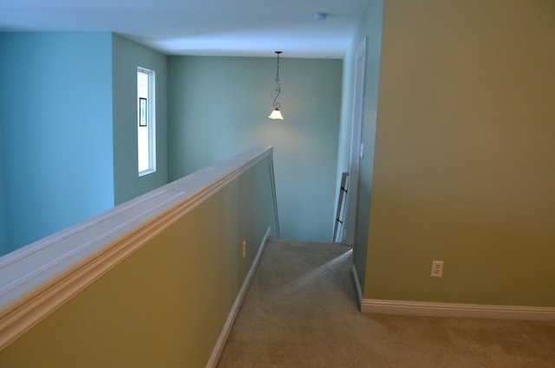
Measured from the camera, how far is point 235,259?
2.65 meters

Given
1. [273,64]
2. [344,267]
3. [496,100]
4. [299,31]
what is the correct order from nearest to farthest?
1. [496,100]
2. [344,267]
3. [299,31]
4. [273,64]

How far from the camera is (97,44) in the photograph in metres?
4.68

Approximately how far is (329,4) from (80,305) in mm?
3097

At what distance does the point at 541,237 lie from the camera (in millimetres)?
2709

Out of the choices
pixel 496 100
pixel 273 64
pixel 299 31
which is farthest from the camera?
pixel 273 64

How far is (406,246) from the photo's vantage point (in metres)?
2.76

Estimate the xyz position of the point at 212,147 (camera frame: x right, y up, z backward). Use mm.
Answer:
(-1019, 568, -6793)

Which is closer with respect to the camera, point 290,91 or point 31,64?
point 31,64

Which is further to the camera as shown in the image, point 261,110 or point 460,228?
point 261,110

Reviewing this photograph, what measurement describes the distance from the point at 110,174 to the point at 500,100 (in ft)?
12.8

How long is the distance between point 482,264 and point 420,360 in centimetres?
83

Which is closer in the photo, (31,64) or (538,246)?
(538,246)

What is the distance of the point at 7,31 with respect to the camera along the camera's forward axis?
4684 mm

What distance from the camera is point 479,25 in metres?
2.53

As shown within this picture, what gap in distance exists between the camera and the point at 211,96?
6.69m

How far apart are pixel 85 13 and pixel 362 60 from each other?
2465 millimetres

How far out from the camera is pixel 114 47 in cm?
475

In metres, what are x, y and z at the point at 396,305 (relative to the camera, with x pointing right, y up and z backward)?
(0.78, -0.80, -2.82)

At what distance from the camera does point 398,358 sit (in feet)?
7.63

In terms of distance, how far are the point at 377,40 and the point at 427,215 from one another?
1.15 metres

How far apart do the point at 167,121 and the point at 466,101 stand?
200 inches

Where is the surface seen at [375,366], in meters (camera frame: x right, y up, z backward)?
(0.51, -0.95, -2.24)
